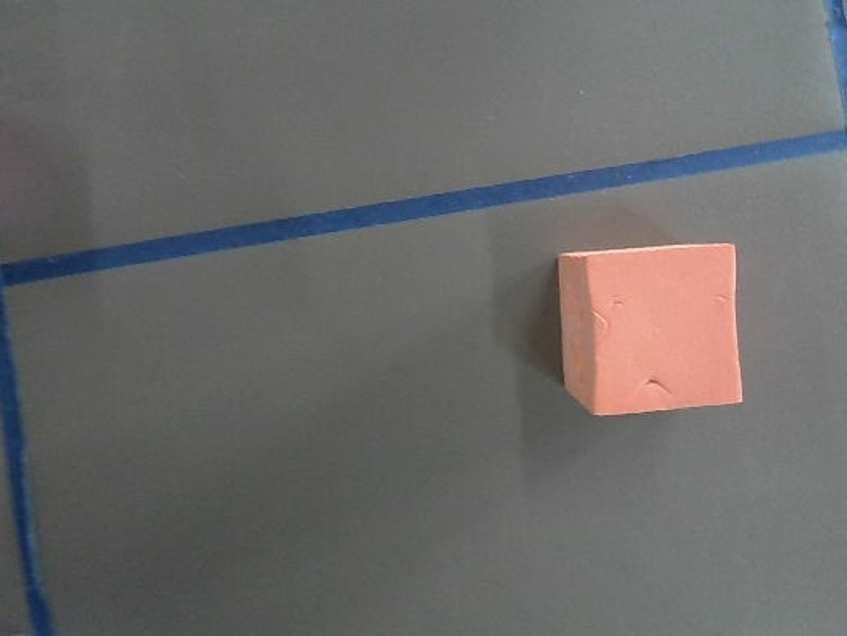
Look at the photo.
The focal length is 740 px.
Width-wise, the orange block seen at (647, 314) comes in at 67 mm.
